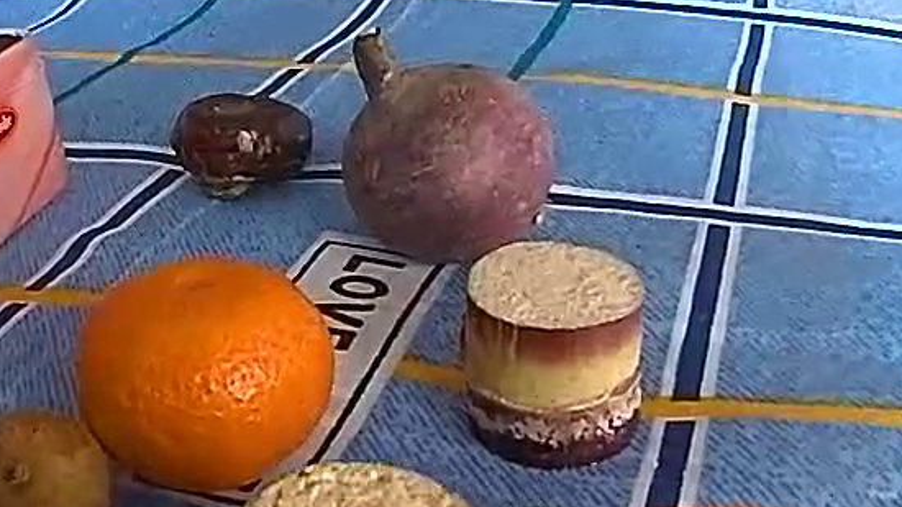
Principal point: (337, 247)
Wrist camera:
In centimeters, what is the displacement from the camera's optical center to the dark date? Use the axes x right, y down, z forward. (-3.1, -3.6, 26.8)
